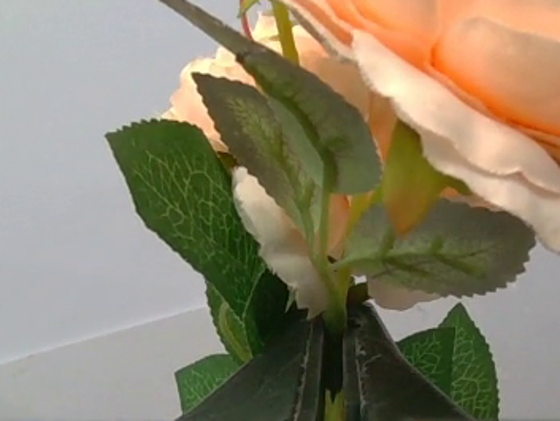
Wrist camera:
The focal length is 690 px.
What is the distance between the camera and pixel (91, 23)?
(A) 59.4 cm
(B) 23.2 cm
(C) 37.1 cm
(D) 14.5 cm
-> A
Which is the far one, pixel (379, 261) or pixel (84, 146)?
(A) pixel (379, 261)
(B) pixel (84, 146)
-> B
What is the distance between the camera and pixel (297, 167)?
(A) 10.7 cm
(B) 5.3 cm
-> A
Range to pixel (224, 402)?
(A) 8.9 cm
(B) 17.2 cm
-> A
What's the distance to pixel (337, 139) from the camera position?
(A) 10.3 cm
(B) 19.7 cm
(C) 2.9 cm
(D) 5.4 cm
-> A
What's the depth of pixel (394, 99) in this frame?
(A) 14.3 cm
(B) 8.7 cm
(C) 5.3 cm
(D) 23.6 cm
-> B
